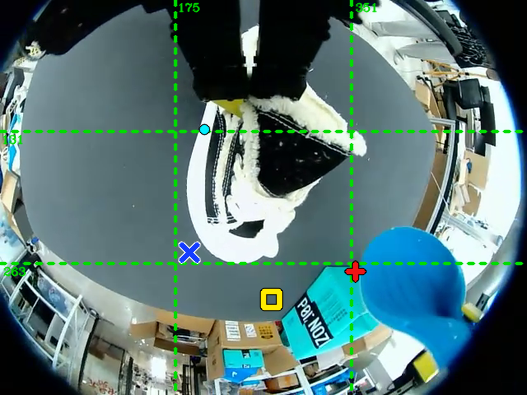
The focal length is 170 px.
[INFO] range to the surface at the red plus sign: 13 inches
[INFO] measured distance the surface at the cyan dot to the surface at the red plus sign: 17 inches
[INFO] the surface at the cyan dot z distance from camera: 8 inches
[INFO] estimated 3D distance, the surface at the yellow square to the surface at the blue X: 9 inches
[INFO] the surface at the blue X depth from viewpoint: 10 inches
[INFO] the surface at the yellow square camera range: 13 inches
